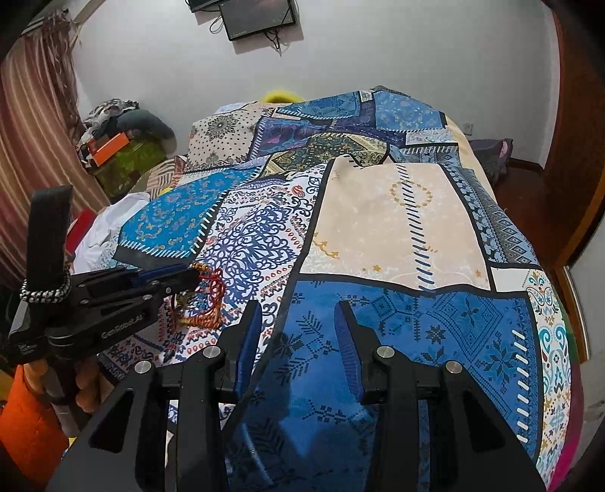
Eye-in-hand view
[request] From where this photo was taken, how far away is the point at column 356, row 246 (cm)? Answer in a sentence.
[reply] Seen from the camera, the point at column 356, row 246 lies at a depth of 20.3 cm.
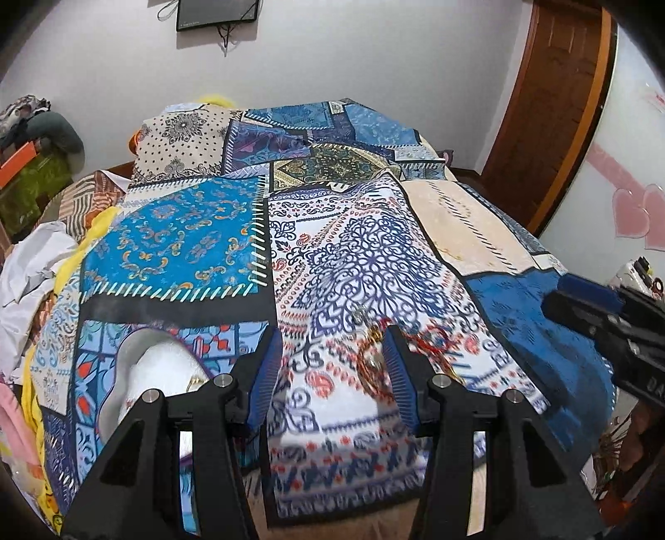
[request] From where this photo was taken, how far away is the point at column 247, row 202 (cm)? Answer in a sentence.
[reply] Seen from the camera, the point at column 247, row 202 lies at a depth of 29.8 cm.
